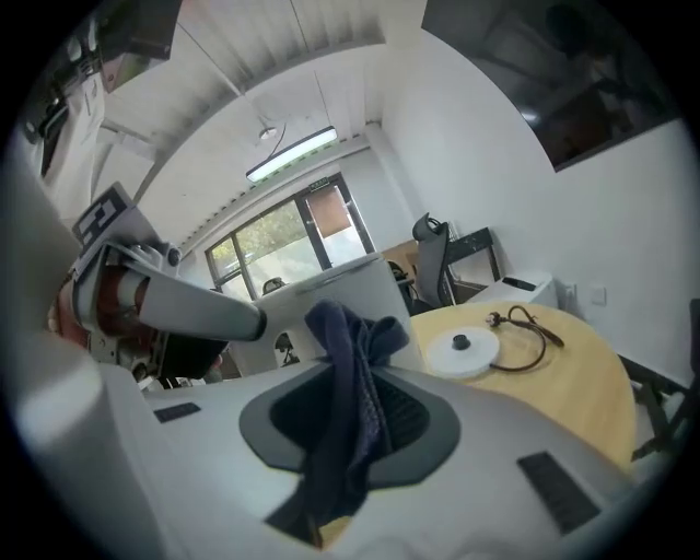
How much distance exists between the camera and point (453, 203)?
52.32 inches

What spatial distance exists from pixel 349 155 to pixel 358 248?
1.58 m

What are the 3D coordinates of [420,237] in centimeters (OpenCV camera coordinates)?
(52.6, -30.7, 119.3)

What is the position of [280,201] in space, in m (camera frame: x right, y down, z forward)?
(-1.345, -1.430, 2.790)

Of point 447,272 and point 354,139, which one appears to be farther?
point 354,139

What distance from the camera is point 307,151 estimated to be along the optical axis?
165.1 cm

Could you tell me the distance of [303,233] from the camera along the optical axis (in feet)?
9.27

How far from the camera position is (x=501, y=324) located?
0.898ft

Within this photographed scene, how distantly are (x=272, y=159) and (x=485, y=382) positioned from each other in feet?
7.51

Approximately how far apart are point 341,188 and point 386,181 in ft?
2.60

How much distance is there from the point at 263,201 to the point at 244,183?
0.45 meters

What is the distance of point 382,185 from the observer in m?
2.34

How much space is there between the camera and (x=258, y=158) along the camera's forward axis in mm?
1845

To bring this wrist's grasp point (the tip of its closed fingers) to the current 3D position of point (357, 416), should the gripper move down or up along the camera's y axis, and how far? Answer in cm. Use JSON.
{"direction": "down", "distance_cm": 3.1}

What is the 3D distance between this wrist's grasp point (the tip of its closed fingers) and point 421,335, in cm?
36.6

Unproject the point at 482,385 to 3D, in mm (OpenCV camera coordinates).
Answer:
(196, 161, 181)

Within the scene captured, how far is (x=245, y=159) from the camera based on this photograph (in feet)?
5.69

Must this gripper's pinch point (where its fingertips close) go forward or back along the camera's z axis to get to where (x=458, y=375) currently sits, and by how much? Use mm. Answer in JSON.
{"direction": "forward", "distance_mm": 112}

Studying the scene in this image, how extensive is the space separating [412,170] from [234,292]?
153.62 inches

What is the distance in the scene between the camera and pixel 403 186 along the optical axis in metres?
1.99

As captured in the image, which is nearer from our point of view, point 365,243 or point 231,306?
point 231,306

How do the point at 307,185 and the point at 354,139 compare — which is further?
the point at 307,185

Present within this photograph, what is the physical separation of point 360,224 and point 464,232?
1683 millimetres

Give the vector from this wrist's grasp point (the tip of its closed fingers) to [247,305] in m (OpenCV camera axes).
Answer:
(-0.058, -0.036, -0.015)

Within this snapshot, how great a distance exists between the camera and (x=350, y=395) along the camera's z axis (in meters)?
0.09

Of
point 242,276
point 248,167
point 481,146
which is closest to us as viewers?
point 481,146

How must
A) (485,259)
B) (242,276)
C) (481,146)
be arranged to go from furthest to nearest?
(242,276) → (485,259) → (481,146)
